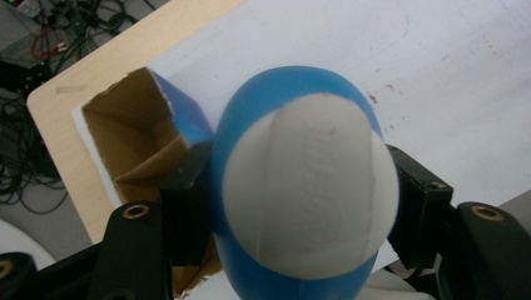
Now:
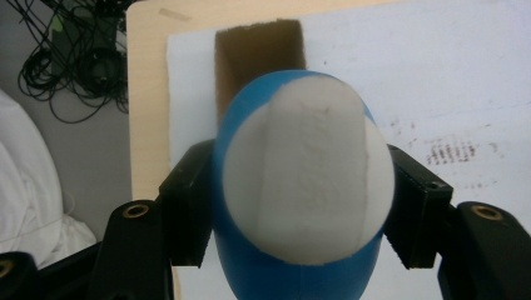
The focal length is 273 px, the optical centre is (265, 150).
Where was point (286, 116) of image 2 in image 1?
moved
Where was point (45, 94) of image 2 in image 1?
[14, 196]
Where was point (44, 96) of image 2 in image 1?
[14, 199]
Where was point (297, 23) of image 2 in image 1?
[146, 70]
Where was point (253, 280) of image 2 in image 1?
on the gripper
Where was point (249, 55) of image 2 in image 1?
[132, 107]
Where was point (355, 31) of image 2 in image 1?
[230, 37]
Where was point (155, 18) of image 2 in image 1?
[55, 99]
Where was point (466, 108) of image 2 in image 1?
[352, 63]
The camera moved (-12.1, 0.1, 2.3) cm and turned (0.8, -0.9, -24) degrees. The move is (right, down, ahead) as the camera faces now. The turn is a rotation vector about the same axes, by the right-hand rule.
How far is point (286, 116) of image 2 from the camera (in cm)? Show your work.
Match in image 1: it moved, so can't triangulate
Depth ≈ 6.6 cm
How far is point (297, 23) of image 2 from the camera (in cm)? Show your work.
Match in image 1: (146, 70)
Lens distortion: small
With the camera's turn undone = (146, 70) rotated by (-0.8, 0.9, 24) degrees = (193, 34)
Disparity in x = 193 - 297 = -104 px
Pixels from centre = 193 - 265 = -72 px
Depth = (focal length × move right - pixels from centre × move ahead) / disparity = (273 × (-12.1) - (-72) × 2.3) / (-104) = (-3303.3 - (-165.6)) / (-104) = -3137.7 / (-104) = 30.2 cm
